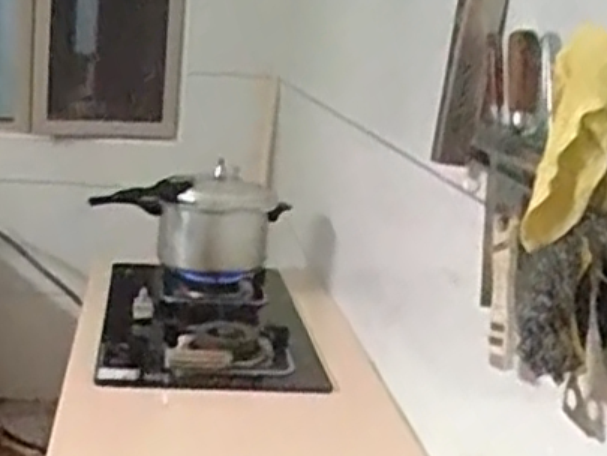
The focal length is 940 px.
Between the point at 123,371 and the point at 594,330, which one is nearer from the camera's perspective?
the point at 594,330

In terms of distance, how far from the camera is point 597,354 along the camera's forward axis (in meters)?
0.863

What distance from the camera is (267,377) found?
162.5 cm

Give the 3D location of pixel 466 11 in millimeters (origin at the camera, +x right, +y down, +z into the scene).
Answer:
(196, -261, 1146)

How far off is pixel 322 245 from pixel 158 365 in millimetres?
681

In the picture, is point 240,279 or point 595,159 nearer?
point 595,159

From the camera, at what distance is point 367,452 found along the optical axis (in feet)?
4.706

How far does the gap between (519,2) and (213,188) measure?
29.70 inches

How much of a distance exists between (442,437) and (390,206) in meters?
0.722

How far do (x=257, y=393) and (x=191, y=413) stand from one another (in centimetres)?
11.9

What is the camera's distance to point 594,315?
0.847m

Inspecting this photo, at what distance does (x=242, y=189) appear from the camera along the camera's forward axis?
1962 mm

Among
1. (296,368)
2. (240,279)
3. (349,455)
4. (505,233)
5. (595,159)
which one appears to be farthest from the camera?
(240,279)

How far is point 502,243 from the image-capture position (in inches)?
40.42

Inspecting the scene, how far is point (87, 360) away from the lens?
1607 millimetres

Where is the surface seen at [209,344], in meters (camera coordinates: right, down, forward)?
(-0.165, 0.203, 1.638)

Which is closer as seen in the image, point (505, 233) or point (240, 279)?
point (505, 233)

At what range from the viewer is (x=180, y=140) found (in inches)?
115.54

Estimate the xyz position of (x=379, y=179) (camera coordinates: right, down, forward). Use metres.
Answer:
(0.161, -0.103, 2.004)

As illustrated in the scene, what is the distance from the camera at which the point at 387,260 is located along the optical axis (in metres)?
1.899

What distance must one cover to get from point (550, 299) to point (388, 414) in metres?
0.665

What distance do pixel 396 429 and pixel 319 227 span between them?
0.806 metres

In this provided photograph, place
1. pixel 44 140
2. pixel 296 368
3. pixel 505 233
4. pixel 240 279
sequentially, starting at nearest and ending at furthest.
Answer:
pixel 505 233 → pixel 296 368 → pixel 240 279 → pixel 44 140
